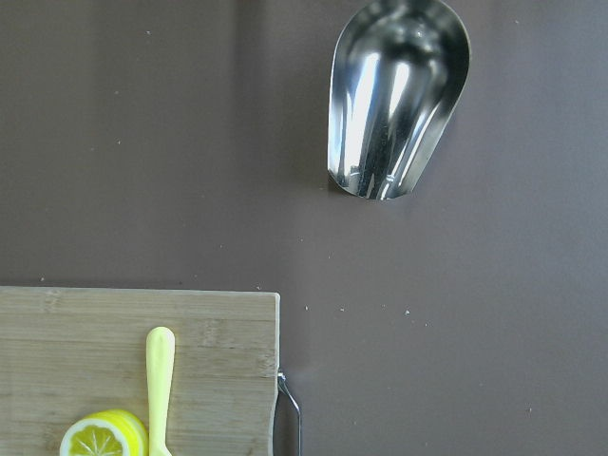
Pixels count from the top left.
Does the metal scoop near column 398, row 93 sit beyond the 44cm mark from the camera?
No.
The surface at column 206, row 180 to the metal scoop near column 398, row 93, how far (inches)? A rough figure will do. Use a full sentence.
A string stretched from the surface at column 206, row 180 to the metal scoop near column 398, row 93 would measure 7in.
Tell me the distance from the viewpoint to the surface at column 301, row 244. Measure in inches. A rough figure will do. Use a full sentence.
The camera sees the surface at column 301, row 244 at a depth of 14in.
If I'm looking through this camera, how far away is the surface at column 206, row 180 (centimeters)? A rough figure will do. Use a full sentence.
Relative to the camera, the surface at column 206, row 180 sits at a depth of 36cm.
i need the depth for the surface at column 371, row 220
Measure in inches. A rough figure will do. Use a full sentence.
From where the picture was taken, the surface at column 371, row 220 is about 14in away.
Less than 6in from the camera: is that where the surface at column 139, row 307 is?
No.
